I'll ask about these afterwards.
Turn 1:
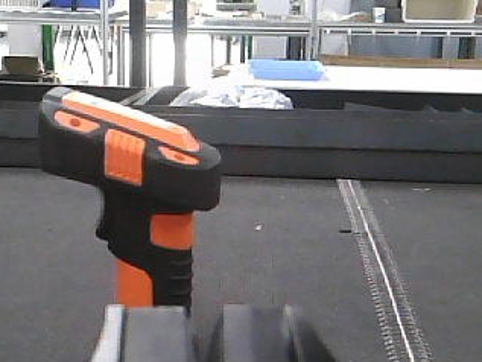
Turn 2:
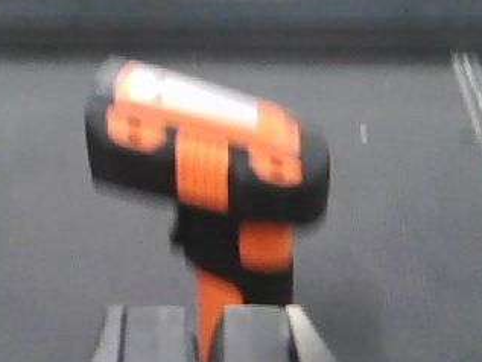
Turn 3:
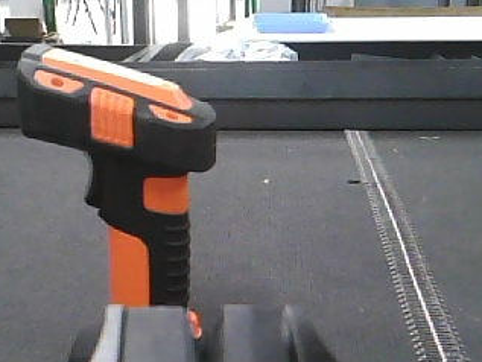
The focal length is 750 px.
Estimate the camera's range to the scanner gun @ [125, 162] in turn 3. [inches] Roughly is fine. 15 inches
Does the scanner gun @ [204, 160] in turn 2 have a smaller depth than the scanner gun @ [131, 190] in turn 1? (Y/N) Y
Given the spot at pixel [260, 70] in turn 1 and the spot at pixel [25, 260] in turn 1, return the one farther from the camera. the spot at pixel [260, 70] in turn 1
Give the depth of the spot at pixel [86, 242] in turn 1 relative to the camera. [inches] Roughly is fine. 28 inches
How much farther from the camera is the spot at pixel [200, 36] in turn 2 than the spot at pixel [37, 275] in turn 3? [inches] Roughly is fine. 13 inches
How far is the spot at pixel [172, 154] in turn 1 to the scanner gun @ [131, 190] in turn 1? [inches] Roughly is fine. 1 inch
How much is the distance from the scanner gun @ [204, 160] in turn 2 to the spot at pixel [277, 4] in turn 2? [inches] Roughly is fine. 23 inches
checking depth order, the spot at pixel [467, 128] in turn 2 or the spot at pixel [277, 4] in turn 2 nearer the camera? the spot at pixel [467, 128] in turn 2
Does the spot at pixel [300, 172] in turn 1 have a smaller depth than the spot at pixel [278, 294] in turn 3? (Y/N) N
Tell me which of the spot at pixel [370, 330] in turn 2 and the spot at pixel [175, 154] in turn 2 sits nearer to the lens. the spot at pixel [175, 154] in turn 2
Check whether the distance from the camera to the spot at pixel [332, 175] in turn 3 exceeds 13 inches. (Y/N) Y
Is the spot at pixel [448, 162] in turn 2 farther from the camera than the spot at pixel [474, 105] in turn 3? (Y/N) N
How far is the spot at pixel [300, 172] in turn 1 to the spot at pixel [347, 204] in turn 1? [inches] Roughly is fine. 5 inches
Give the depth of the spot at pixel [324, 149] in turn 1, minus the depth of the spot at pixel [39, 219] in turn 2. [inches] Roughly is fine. 15 inches
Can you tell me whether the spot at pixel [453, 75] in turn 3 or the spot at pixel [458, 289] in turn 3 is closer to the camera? the spot at pixel [458, 289] in turn 3
